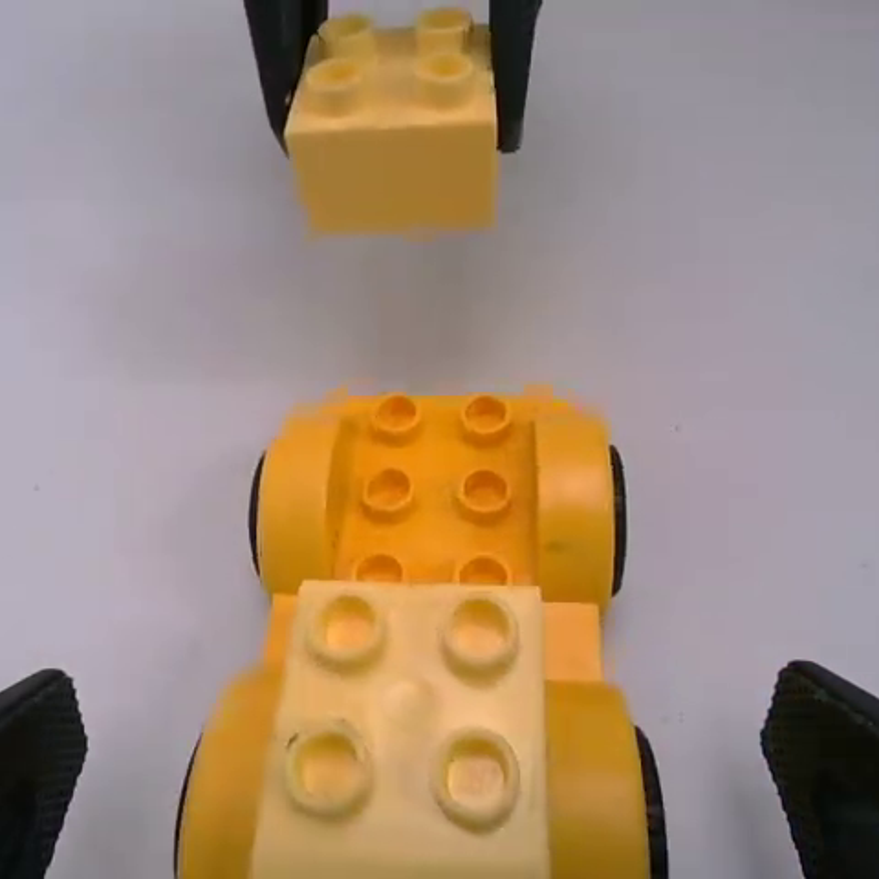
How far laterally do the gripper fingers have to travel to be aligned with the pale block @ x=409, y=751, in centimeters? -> left by 0.2 centimetres
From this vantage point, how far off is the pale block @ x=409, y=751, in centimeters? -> 8.2 centimetres
